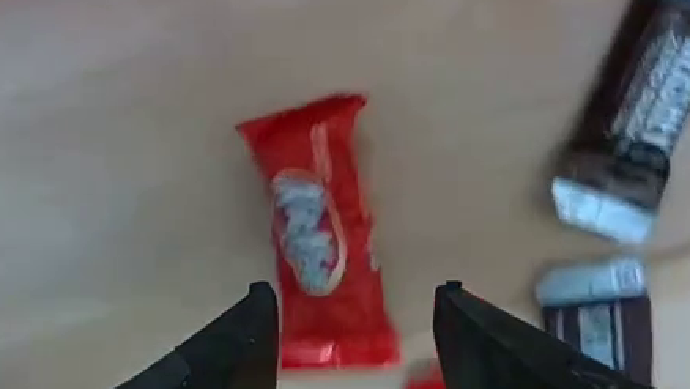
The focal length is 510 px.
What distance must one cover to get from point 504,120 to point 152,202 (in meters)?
0.114

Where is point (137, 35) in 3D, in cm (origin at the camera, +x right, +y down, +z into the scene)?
(-6.5, -5.0, 15.7)

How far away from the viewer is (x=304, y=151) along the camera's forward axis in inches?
5.60

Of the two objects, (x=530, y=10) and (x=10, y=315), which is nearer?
(x=530, y=10)

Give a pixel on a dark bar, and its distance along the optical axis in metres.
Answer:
[652, 92], 0.146 metres

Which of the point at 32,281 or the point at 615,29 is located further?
the point at 32,281

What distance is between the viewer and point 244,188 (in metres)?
0.162

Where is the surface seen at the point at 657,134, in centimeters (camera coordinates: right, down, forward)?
(8.7, -1.6, 14.8)

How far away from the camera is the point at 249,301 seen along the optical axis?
3.76 inches

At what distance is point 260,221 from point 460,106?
0.071m

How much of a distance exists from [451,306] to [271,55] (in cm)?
9.7

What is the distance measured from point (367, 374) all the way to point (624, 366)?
7.8cm

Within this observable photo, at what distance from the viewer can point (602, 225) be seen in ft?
0.500

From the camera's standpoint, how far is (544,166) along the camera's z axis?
0.512 ft

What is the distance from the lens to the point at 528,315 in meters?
0.163

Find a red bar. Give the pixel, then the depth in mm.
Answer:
[315, 229], 146 mm

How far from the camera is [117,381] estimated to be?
0.175 m

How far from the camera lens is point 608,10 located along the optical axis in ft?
0.491
